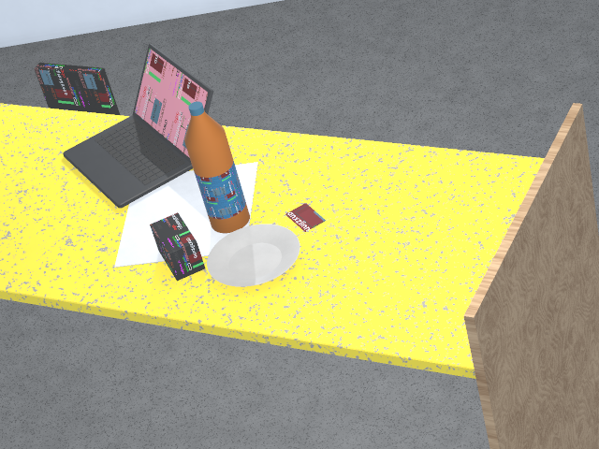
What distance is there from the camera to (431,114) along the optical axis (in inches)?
200.27

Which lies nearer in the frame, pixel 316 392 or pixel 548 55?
pixel 316 392

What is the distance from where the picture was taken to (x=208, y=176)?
340.3 centimetres

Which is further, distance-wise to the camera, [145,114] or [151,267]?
[145,114]

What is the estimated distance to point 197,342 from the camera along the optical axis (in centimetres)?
447.6

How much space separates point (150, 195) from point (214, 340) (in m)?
0.896

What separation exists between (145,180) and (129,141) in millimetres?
175

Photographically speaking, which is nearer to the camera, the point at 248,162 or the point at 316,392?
the point at 248,162

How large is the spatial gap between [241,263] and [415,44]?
2.197 meters

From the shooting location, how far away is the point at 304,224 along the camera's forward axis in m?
3.467

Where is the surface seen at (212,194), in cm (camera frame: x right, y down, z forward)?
(-18.5, -6.5, 343.3)

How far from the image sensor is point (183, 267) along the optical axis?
11.133 ft

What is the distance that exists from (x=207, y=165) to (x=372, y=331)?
527 millimetres

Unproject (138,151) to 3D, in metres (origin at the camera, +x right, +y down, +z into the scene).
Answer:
(-0.381, -0.174, 3.798)

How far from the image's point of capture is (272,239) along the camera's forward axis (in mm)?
3434

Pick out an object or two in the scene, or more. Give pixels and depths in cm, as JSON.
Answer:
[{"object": "laptop", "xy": [144, 136], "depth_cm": 384.3}, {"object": "card", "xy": [305, 217], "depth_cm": 348.4}]

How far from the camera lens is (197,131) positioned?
3351 millimetres

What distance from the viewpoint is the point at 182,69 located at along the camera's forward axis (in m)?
3.742
